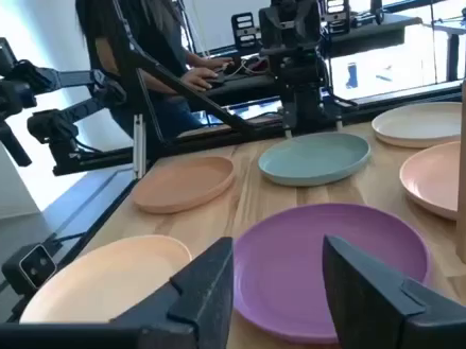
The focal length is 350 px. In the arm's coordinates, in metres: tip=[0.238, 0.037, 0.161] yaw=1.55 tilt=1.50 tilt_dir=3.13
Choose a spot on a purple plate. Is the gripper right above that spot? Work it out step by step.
Purple plate: pixel (280, 300)
Where the gripper would land: below the picture
Offset right in the picture ≈ -0.012 m
Offset up in the picture ≈ 0.168 m
Picture right, in the arm's axes = (cos(yaw), sin(yaw)) = (cos(1.55), sin(1.55)) = (0.021, 1.000)
Picture up, in the arm's axes = (-sin(yaw), cos(yaw)) = (-1.000, 0.021)
Move = offset right * picture right + offset up * picture up = -0.012 * (0.021, 1.000) + 0.168 * (-1.000, 0.021) = (-0.168, -0.008) m
Goal = tip + move = (0.238, 0.037) + (-0.168, -0.008) = (0.070, 0.029) m
Length of the move = sqrt((-0.168)^2 + (-0.008)^2) = 0.168 m
Lined up (within 0.02 m)? 0.168 >= 0.02, so no
